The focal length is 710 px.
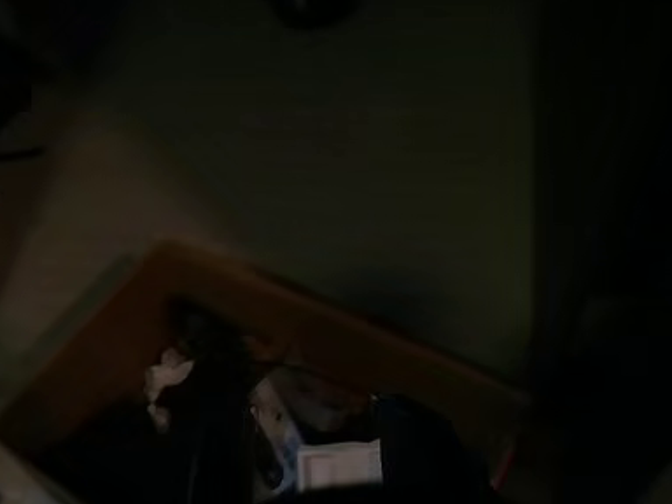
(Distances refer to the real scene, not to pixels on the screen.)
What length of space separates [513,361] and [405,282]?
0.581ft

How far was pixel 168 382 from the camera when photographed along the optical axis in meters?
0.834

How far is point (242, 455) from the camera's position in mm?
127

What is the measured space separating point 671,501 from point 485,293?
1.523 ft

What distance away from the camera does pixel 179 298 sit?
0.860 m

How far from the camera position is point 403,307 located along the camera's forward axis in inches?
37.31

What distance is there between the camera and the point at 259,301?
0.775 m

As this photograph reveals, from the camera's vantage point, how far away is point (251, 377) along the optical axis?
770 millimetres

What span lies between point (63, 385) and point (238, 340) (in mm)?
203

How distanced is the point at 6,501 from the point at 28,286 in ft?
1.111

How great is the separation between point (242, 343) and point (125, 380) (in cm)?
15.6

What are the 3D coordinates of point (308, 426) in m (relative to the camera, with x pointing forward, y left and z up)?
(0.711, 0.028, -0.176)

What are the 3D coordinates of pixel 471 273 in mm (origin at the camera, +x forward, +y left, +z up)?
(977, -178, -30)

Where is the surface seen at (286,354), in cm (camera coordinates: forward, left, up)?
(79.7, 5.8, -11.6)

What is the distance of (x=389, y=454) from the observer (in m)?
0.096

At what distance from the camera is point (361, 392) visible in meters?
0.767

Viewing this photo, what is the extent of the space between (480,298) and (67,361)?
52.4 centimetres

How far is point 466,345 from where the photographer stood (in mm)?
904
